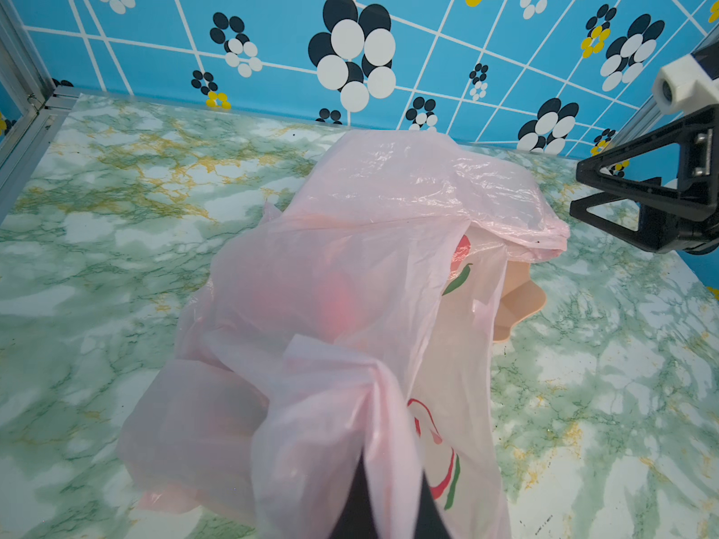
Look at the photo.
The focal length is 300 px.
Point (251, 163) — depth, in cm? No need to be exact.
It's roughly 47cm from the lens.
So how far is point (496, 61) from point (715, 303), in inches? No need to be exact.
approx 24in
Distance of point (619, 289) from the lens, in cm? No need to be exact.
About 50cm from the camera.
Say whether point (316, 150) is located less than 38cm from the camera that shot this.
no
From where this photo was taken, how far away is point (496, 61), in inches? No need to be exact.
About 21in from the camera.
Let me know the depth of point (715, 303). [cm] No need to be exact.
I'd say 53cm.
